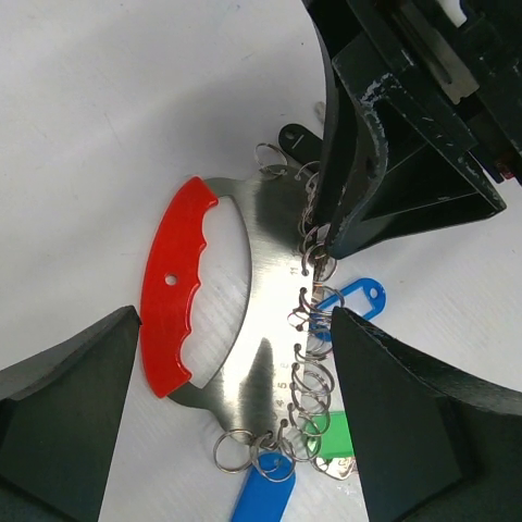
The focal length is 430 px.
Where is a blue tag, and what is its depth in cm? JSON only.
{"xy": [262, 500], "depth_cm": 20.3}
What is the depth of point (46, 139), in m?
0.230
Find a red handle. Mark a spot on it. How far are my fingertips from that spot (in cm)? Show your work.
Where the fingertips would meet: pixel (232, 317), depth ≈ 14.9 cm
Red handle: pixel (171, 280), depth ≈ 22.2 cm
Forward = object depth - fingertip depth = 22.2 - 14.9 = 7.3 cm
Right of the fingertips ≈ -3.2 cm
Down from the fingertips ≈ -1.1 cm
Straight-line distance = sqrt(forward^2 + right^2 + down^2) = sqrt(7.3^2 + (-3.2)^2 + (-1.1)^2) = 8.0 cm
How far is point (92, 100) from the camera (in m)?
0.239
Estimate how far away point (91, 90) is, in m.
0.240
